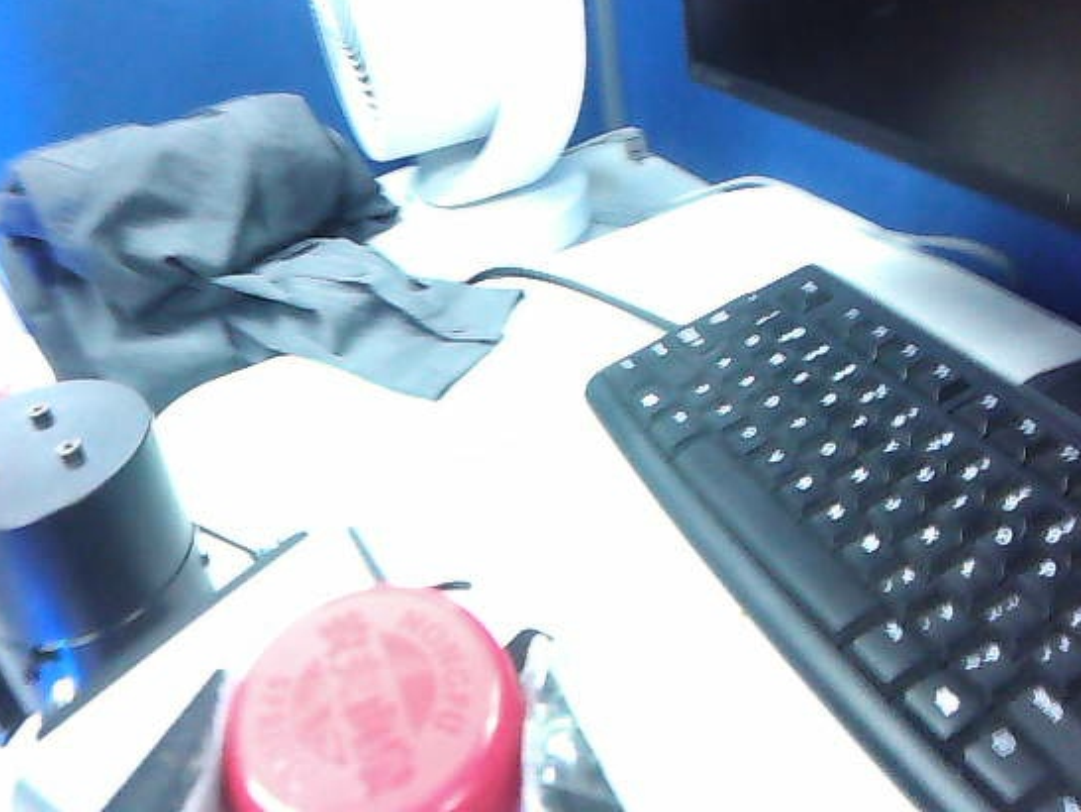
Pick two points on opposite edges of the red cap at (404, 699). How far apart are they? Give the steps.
Physical size ≈ 2.9 cm
Endpoints: (234, 699), (521, 699)
Size in the image = 521 − 234 = 287 px
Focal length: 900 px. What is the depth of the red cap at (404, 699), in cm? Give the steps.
Depth = focal length × physical size ÷ size in the image = 900 × 2.9 ÷ 287 = 9.1 cm
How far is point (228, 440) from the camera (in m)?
0.517
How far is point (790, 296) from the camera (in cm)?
47.3
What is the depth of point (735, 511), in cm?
37.7
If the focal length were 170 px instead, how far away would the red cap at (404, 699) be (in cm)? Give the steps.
Depth = focal length × physical size ÷ size in the image = 170 × 2.9 ÷ 287 = 1.7 cm
